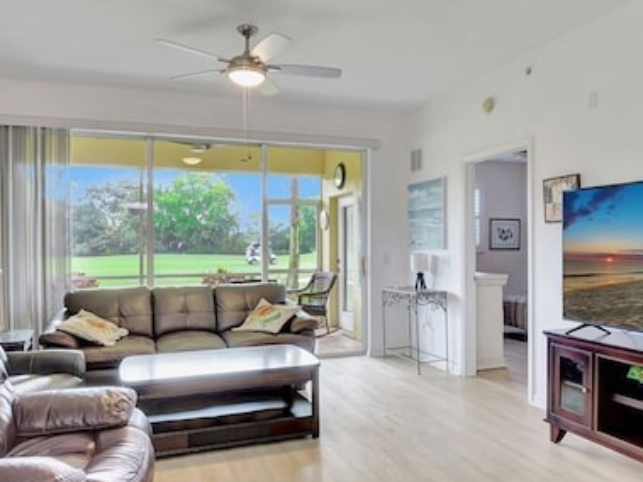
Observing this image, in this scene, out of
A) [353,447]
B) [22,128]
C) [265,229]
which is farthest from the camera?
[265,229]

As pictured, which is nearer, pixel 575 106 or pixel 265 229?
pixel 575 106

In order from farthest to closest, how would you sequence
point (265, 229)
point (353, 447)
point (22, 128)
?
point (265, 229) > point (22, 128) > point (353, 447)

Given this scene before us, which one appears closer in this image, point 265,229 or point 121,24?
point 121,24

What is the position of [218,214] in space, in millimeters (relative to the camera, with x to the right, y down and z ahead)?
(-1116, -279, 5806)

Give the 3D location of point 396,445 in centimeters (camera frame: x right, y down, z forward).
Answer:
(48, 131, 334)

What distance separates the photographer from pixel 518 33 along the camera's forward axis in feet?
12.4

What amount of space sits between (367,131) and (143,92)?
236 cm

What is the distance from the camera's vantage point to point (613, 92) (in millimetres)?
3459

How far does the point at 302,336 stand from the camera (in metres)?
4.60

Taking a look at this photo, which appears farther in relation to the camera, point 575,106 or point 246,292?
point 246,292

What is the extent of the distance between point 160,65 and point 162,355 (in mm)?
2385

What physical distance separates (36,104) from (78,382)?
3.01 metres

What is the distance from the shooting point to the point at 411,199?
604 centimetres

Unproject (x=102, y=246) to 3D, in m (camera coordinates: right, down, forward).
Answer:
(-2.15, 0.06, 5.32)

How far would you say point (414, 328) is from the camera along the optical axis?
6.02 m

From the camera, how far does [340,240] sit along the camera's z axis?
22.5 ft

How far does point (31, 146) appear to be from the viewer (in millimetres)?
4949

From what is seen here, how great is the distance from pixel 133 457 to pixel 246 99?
4.11 m

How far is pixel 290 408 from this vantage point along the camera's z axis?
3596 mm

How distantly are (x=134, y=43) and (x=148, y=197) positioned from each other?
181cm

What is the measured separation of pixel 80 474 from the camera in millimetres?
1632

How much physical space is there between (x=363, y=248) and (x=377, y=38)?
9.03 feet
